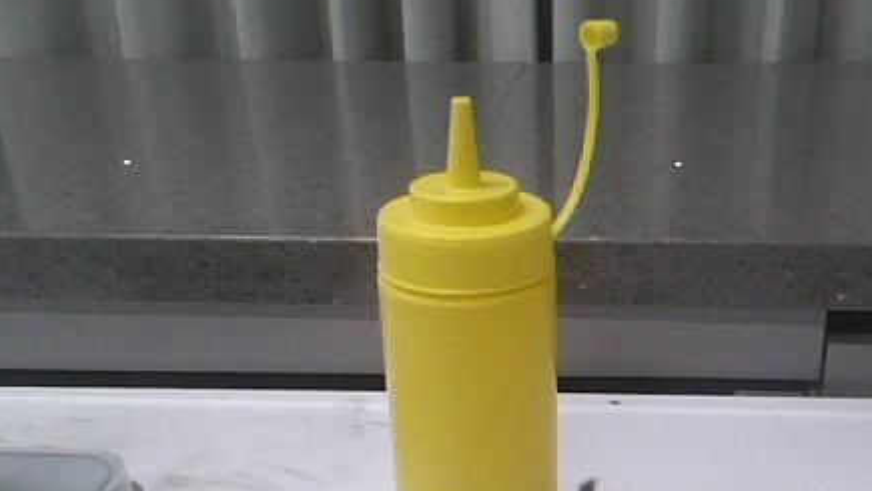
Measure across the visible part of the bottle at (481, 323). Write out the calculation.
Real size ~ 6.0 cm
Edge pixels: (382, 311), (557, 333)
Size in the image = sqrt((557 - 382)**2 + (333 - 311)**2) = 176 px
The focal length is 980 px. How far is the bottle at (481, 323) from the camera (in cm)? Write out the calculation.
Depth = focal length * real size / size in the image = 980 * 6.0 / 176 = 33.4 cm
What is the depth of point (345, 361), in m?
0.58
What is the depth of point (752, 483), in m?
0.48
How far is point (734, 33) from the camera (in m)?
1.10
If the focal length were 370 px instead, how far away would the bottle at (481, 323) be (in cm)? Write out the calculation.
Depth = focal length * real size / size in the image = 370 * 6.0 / 176 = 12.6 cm
